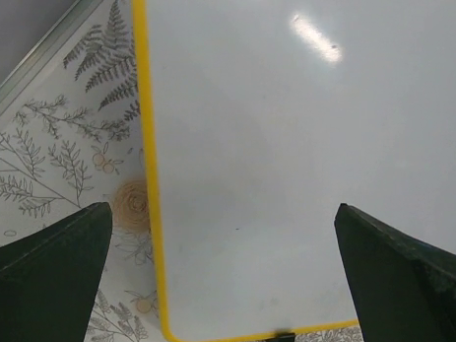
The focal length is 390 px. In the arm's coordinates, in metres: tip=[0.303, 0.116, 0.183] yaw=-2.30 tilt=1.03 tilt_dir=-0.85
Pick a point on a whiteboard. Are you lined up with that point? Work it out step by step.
Whiteboard: pixel (363, 67)
Spot straight below the gripper: (199, 216)
Gap right in the picture ≈ 0.078 m
Gap up in the picture ≈ 0.078 m
Picture right, in the arm's axes = (cos(yaw), sin(yaw)) = (cos(-2.30), sin(-2.30)) = (-0.666, -0.746)
Picture up, in the arm's axes = (-sin(yaw), cos(yaw)) = (0.746, -0.666)
Move = gap right * picture right + gap up * picture up = 0.078 * (-0.666, -0.746) + 0.078 * (0.746, -0.666) = (0.006, -0.110) m
Goal = tip + move = (0.303, 0.116) + (0.006, -0.110) = (0.309, 0.006) m
Distance to move = sqrt(0.006^2 + (-0.110)^2) = 0.110 m
Lined up (within 0.02 m)? 0.110 >= 0.02, so no
